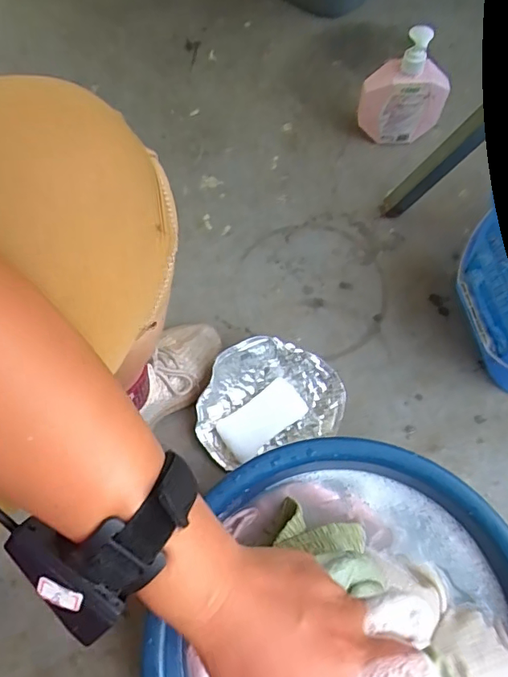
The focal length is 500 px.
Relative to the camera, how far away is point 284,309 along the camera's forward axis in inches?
28.57

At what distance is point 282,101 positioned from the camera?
0.903m

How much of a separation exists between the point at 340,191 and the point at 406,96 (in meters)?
0.171

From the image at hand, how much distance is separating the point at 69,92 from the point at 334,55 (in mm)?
865

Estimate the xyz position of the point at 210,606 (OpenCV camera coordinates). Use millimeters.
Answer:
(-20, 128, 239)

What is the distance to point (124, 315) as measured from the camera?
0.295 m

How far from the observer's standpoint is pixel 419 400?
66.9cm

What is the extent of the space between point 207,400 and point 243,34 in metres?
0.780

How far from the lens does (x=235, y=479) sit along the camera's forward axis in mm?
509

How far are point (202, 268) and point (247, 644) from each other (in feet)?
1.896

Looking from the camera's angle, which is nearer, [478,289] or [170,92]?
[478,289]

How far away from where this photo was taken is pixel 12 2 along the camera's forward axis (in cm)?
99.3

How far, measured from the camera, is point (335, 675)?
9.07 inches

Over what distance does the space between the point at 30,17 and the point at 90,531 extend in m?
1.135

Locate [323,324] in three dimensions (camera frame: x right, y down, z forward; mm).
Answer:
(99, -20, 717)

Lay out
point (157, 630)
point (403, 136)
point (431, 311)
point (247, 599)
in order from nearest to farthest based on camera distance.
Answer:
point (247, 599) → point (157, 630) → point (431, 311) → point (403, 136)

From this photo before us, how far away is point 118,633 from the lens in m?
0.564

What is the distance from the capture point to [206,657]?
237 mm

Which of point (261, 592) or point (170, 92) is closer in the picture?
point (261, 592)

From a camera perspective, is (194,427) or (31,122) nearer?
(31,122)

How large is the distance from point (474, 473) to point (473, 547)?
14.2 cm

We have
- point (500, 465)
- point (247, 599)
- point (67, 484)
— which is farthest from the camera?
point (500, 465)

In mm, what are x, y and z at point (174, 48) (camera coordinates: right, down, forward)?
(-152, -556, 963)
